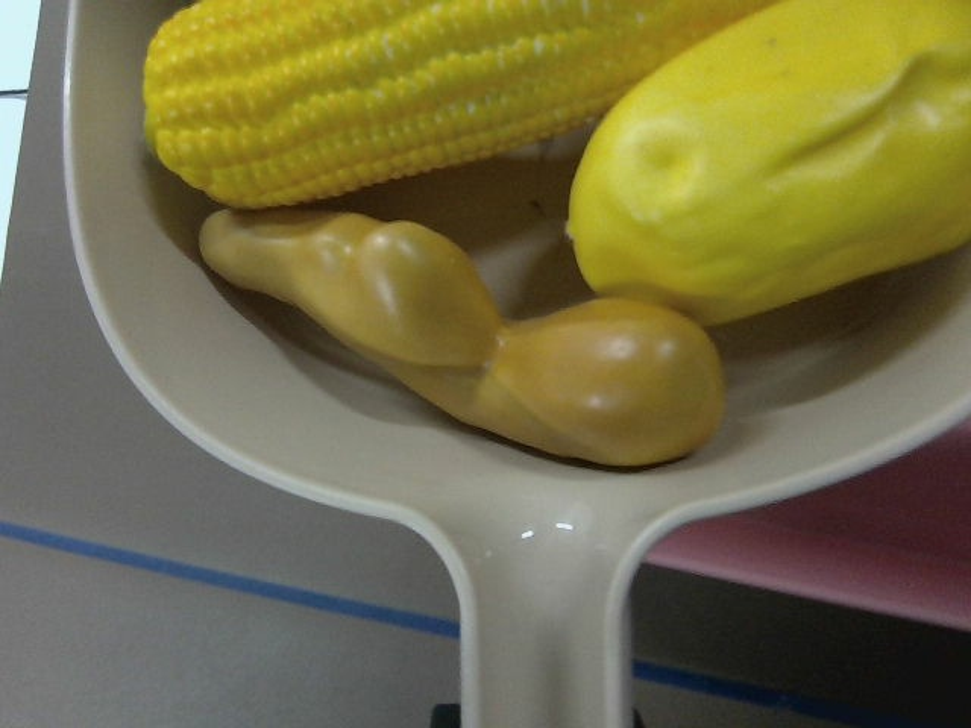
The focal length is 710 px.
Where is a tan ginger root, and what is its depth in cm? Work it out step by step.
Pixel: (486, 349)
Edges: (200, 241), (721, 419)
Apparent span = √((721 - 200)² + (419 - 241)²) = 551 px
True span ≈ 12.2 cm
Distance = focal length × true span / apparent span = 710 × 12.2 / 551 = 15.7 cm
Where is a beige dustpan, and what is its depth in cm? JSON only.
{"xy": [272, 439], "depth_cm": 14.0}
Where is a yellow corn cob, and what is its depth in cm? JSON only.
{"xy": [427, 84], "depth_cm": 13.7}
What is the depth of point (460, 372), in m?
0.147
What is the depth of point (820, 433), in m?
0.128
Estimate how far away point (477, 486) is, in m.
0.138
